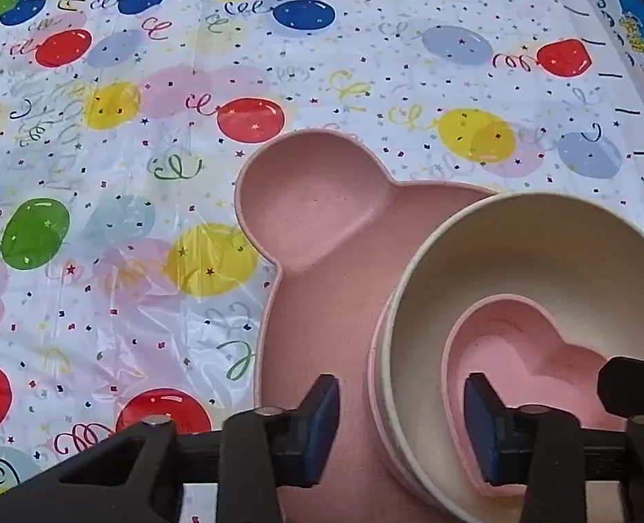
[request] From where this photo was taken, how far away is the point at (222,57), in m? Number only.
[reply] 0.332
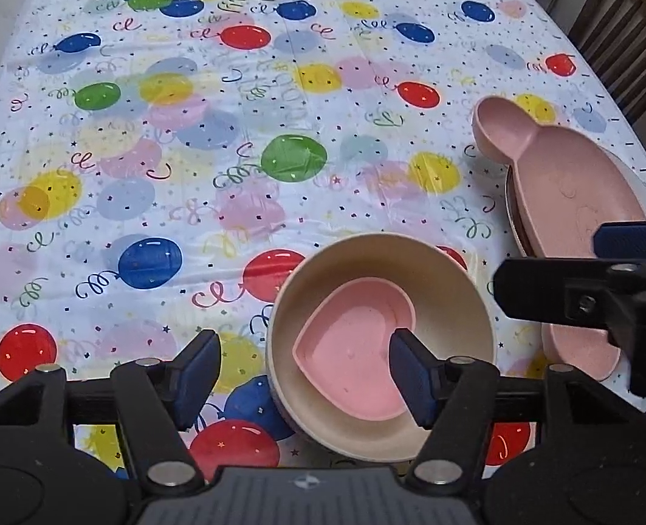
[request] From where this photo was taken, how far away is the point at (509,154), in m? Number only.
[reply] 0.318
